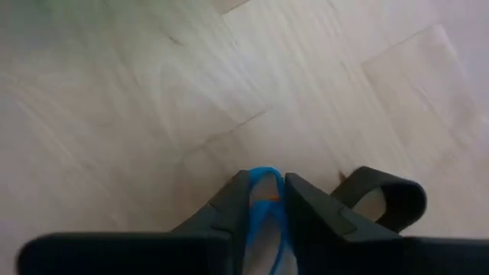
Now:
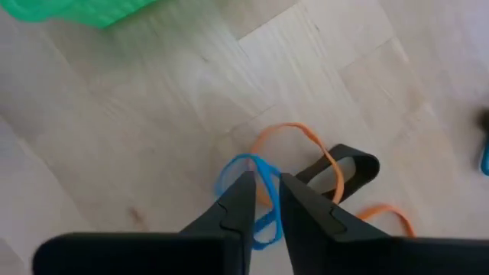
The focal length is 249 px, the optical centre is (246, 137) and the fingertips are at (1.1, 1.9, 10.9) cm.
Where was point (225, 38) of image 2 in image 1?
[204, 12]
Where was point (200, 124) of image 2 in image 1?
[162, 130]
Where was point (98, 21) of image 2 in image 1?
out of view
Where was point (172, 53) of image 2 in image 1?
[128, 32]
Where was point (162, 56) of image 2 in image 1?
[113, 33]
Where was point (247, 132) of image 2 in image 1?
[231, 145]
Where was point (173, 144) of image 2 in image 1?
[119, 159]
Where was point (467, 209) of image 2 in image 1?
out of view
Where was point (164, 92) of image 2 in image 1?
[112, 84]
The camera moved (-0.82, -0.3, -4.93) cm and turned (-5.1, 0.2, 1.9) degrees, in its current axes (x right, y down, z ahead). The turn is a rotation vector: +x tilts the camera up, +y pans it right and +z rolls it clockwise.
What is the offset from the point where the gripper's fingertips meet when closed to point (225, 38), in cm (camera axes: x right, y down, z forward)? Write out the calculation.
Same point in image 1: (204, 12)
Lens distortion: small
With the camera's turn undone = (204, 12) rotated by (5.1, -0.2, -1.9) degrees = (196, -16)
Shift in y = -16 - 38 = -54 px
Pixels from centre = -16 - 137 = -153 px
Depth = (focal length · move down - pixels from centre · move ahead) / shift = (249 · (-0.3) - (-153) · (-4.93)) / (-54) = (-74.7 - 754.29) / (-54) = -828.99 / (-54) = 15.4 cm
Right of the camera = (x - centre x) · depth / focal length = (225 - 246) · 15.4 / 249 = -1.3 cm
Down from the camera = (y - centre y) · depth / focal length = (38 - 137) · 15.4 / 249 = -6.1 cm
Offset = (right, down, depth) - fingertips = (-1.3, -6.1, 15.4) - (1.1, 1.9, 10.9) = (-2.4, -8.0, 4.5) cm
Between the fingers? no
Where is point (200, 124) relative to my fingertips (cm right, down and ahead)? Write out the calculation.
Same point in image 1: (162, 130)
Lens distortion: small
With the camera's turn undone = (162, 130) rotated by (5.1, -0.2, -1.9) degrees = (160, 111)
Shift in x = 160 - 200 = -40 px
Pixels from centre = 160 - 246 = -86 px
Depth = (focal length · move right - pixels from centre · move ahead) / shift = (249 · (-0.82) - (-86) · (-4.93)) / (-40) = (-204.18 - 423.98) / (-40) = -628.16 / (-40) = 15.7 cm
Right of the camera = (x - centre x) · depth / focal length = (200 - 246) · 15.7 / 249 = -2.9 cm
Down from the camera = (y - centre y) · depth / focal length = (124 - 137) · 15.7 / 249 = -0.8 cm
Offset = (right, down, depth) - fingertips = (-2.9, -0.8, 15.7) - (1.1, 1.9, 10.9) = (-4.0, -2.7, 4.8) cm
Between the fingers? no
